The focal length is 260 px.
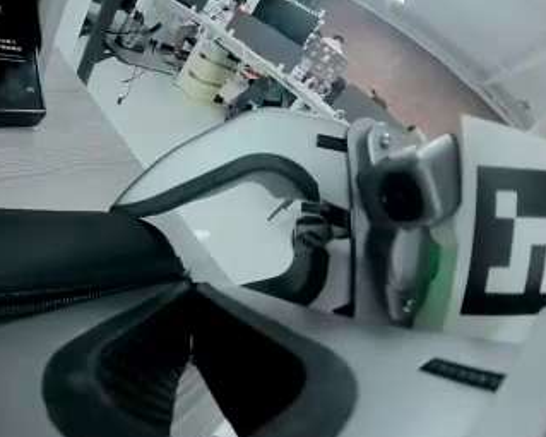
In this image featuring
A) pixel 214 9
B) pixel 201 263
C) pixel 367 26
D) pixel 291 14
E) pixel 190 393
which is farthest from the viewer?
pixel 367 26

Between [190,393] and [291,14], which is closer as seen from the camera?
[190,393]

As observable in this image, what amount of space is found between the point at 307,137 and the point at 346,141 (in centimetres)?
1.7

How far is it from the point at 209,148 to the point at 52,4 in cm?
22.0

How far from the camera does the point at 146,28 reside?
62.9cm

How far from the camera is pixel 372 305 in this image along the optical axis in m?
0.113

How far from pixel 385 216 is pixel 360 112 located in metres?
1.977

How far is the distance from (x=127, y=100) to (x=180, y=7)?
1385 mm

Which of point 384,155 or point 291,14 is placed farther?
point 291,14

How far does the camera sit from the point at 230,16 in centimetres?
197.3

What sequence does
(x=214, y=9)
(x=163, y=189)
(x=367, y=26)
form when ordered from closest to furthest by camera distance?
(x=163, y=189), (x=214, y=9), (x=367, y=26)

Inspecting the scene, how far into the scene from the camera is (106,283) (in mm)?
75

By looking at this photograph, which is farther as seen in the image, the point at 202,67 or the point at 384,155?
the point at 202,67

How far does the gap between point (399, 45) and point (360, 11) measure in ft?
2.992

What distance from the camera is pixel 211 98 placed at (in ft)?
8.845

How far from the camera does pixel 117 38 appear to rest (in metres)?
0.603

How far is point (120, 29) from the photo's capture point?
1.929ft

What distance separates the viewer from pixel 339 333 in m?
0.075

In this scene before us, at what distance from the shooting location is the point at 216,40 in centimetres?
211.7

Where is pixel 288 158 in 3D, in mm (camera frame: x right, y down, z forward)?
(7, -25, 108)

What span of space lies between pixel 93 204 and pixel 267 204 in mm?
1925

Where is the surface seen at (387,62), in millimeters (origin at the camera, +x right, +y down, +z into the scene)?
(2145, -2517, 4015)

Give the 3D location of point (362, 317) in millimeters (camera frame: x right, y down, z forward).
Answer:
(38, 42, 113)
